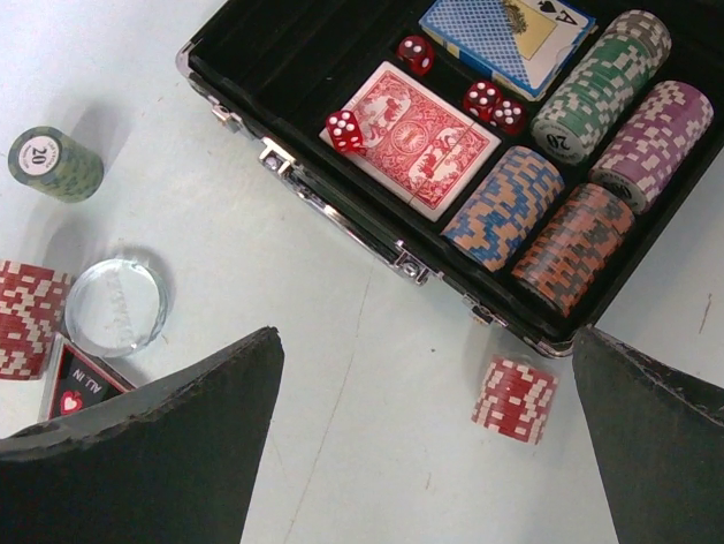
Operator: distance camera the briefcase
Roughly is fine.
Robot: 314 mm, roughly.
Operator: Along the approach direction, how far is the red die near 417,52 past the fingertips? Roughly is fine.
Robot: 223 mm more.
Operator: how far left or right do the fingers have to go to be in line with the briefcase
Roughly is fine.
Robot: About 92 mm left, I think.
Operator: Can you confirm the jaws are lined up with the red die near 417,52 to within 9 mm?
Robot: nope
